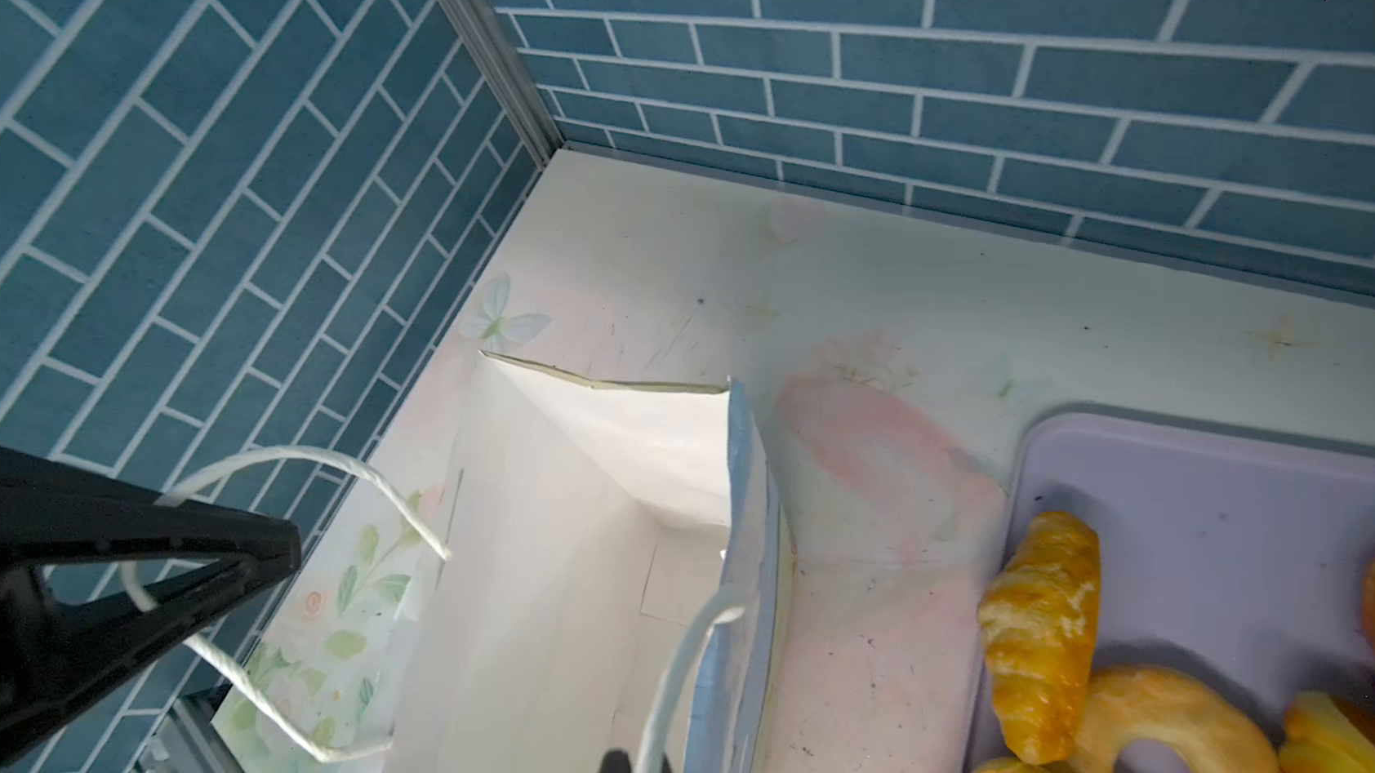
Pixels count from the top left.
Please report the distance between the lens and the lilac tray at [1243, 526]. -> 0.326 m
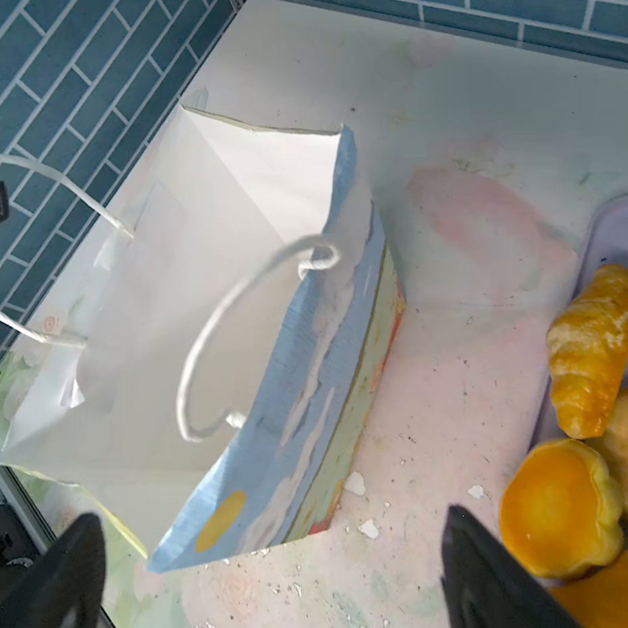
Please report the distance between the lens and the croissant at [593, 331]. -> 0.323 m
